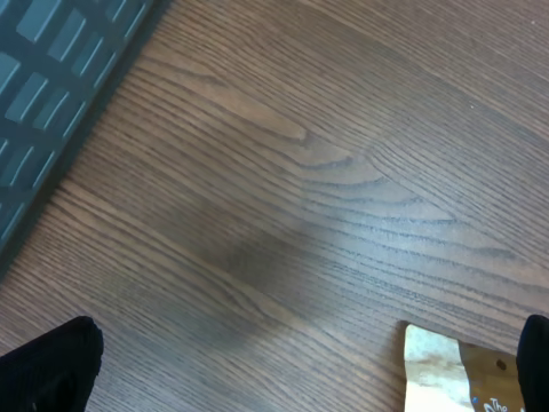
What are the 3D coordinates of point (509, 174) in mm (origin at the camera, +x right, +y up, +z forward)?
(187, 25, 280)

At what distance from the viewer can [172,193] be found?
287mm

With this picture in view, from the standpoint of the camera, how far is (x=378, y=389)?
275 millimetres

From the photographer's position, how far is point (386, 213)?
0.924 ft

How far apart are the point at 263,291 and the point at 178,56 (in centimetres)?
19.1

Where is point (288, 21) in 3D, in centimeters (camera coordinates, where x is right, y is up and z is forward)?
(1.2, 14.5, 29.1)

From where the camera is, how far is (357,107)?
286 millimetres

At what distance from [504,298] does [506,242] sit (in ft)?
0.144

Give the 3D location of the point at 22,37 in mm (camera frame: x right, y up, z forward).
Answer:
(-112, 75, 173)

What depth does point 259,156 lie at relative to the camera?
28.6 centimetres

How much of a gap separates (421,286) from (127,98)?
0.877ft

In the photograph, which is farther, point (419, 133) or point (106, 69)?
point (419, 133)

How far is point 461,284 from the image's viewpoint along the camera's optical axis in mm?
277

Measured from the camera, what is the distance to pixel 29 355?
0.237ft

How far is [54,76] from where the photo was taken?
0.209 meters

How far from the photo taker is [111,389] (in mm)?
281

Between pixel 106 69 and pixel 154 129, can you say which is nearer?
pixel 106 69

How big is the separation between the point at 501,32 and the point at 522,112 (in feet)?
0.222

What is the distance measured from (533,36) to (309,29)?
0.184 metres

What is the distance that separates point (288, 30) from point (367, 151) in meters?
0.114
